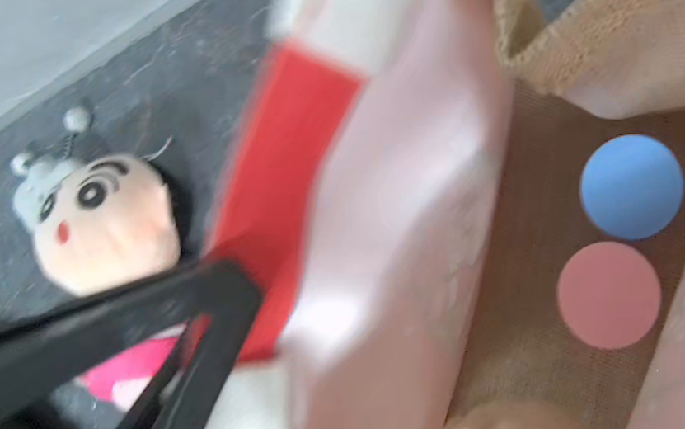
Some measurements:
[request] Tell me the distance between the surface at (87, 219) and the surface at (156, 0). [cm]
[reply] 22cm
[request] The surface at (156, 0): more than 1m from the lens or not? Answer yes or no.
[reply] no
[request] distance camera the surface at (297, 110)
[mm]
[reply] 149mm
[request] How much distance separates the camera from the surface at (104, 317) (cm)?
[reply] 13cm
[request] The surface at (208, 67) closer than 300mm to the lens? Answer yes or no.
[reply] no
